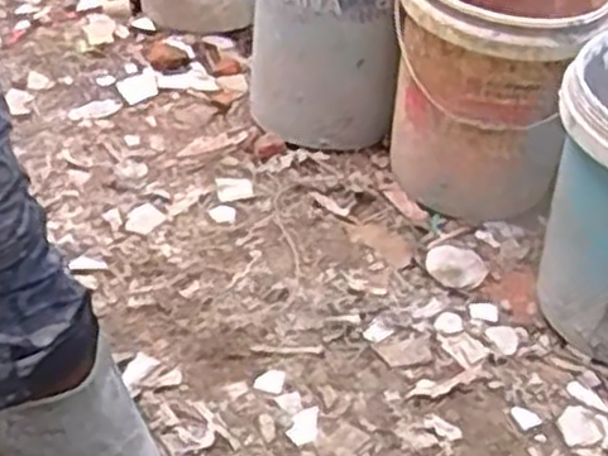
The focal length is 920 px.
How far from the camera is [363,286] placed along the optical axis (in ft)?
4.302

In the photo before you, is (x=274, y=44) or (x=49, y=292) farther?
(x=274, y=44)

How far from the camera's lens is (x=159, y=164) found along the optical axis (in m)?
1.525

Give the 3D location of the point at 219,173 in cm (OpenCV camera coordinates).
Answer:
(-13.6, -9.0, 151.0)

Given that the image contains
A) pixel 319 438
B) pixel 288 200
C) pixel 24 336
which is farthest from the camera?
pixel 288 200

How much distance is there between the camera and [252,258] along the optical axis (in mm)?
1352

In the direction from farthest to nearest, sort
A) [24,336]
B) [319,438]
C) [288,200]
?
[288,200]
[319,438]
[24,336]

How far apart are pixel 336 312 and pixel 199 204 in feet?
0.987

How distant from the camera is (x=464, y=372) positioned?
1206 mm

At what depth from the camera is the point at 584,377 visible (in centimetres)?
119.9

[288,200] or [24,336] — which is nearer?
[24,336]

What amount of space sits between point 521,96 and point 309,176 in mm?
391

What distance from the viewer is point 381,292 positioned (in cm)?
130.2

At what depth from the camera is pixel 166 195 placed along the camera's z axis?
4.767 ft

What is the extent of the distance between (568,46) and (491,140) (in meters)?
0.177

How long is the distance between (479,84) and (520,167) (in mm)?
207

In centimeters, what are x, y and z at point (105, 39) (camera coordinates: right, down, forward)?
(-38.9, -37.3, 182.8)

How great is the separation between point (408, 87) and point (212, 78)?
1.658 ft

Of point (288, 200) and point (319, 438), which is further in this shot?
point (288, 200)

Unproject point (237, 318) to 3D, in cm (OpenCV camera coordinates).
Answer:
(-8.9, 12.3, 126.9)

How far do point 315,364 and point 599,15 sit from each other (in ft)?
2.025

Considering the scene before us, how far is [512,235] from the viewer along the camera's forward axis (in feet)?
4.641

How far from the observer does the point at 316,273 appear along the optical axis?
133.6 cm
